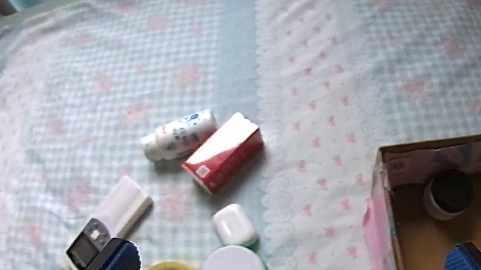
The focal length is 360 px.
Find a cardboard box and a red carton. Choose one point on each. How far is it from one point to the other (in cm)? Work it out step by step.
Cardboard box: at (397, 250), depth: about 32.1 cm
Red carton: at (225, 156), depth: about 45.5 cm
Offset across the image: about 20.2 cm
Depth offset = 45.5 - 32.1 = 13.4 cm
Straight-line distance = sqrt(offset across the image^2 + depth offset^2) = sqrt(20.2^2 + 13.4^2) = 24.2 cm
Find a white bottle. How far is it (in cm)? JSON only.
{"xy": [176, 134], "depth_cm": 47.0}
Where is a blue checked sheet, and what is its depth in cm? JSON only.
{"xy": [352, 63], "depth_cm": 55.8}
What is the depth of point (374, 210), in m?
0.419
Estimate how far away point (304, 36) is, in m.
0.594
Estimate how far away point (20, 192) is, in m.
0.480
